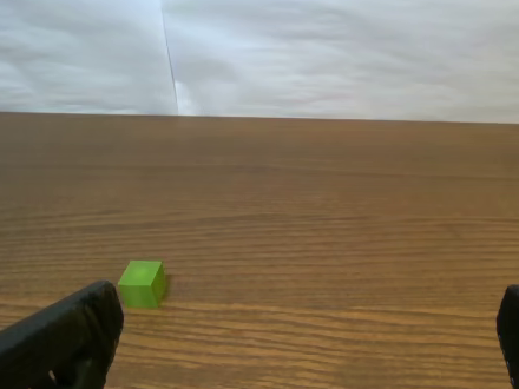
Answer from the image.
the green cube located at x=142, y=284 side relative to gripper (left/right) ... left
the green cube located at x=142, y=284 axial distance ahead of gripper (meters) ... 0.154
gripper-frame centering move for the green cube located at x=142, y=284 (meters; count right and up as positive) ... (-0.133, -0.137)
